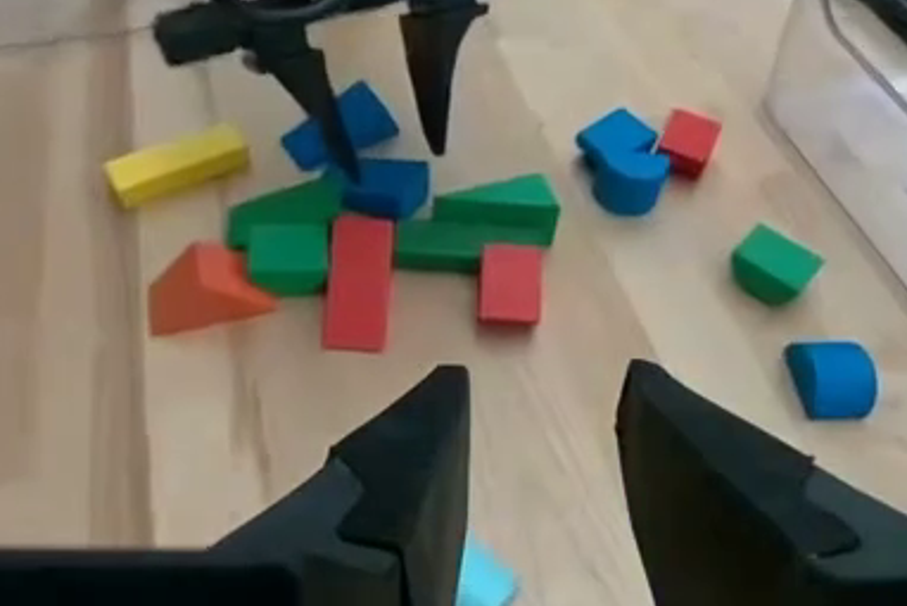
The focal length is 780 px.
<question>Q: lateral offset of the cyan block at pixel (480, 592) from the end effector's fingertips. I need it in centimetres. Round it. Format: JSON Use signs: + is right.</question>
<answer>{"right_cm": -1}</answer>
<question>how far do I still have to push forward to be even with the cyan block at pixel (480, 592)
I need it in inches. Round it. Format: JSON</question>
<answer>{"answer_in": 5}</answer>
